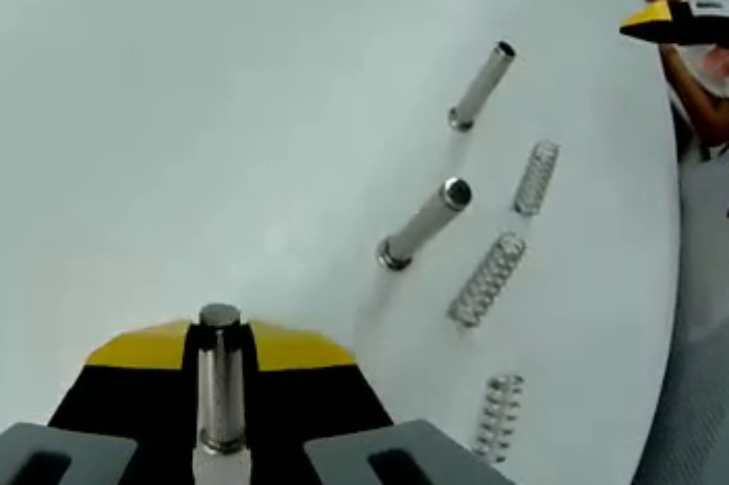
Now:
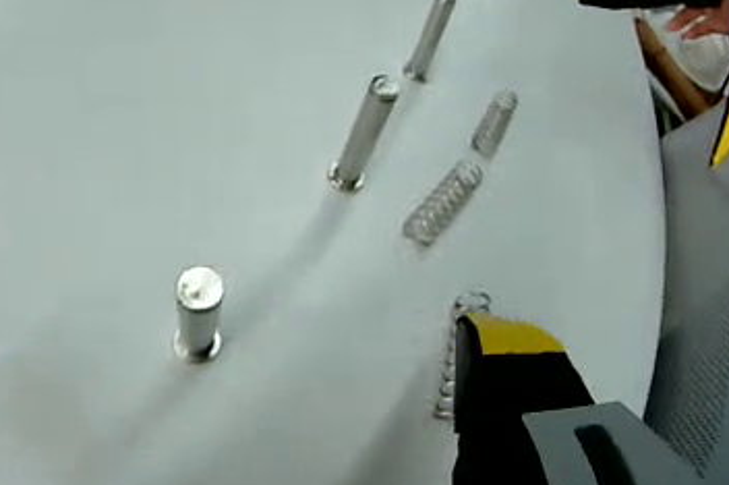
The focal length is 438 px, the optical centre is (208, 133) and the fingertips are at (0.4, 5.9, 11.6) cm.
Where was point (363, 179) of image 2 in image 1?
[413, 258]
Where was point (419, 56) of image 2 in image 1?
[467, 105]
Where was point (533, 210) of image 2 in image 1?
[566, 275]
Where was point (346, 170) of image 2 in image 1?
[398, 252]
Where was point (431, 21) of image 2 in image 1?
[485, 73]
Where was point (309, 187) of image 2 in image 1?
[356, 255]
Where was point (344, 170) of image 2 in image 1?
[396, 251]
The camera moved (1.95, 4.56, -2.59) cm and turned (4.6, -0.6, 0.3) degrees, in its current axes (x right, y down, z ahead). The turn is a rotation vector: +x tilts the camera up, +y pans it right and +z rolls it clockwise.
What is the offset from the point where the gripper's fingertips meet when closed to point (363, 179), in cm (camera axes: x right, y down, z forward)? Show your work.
Match in image 1: (413, 258)
Lens distortion: too large to triangulate
Depth by eye ≈ 19.5 cm
Right of the camera ≈ 7.3 cm
Down from the camera ≈ 2.1 cm
Offset = (right, down, depth) − fingertips = (7.3, 2.1, 19.5) − (0.4, 5.9, 11.6) = (6.9, -3.8, 7.9) cm
If I closed now, would that point be between the fingertips? no
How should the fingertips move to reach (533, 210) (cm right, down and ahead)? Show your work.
Match in image 1: (566, 275)
Lens distortion: too large to triangulate
Depth by eye ≈ 18.2 cm
Right of the camera ≈ 17.2 cm
Down from the camera ≈ 4.0 cm
Offset = (right, down, depth) − fingertips = (17.2, 4.0, 18.2) − (0.4, 5.9, 11.6) = (16.8, -1.9, 6.6) cm
If I closed now, would that point be between the fingertips? no
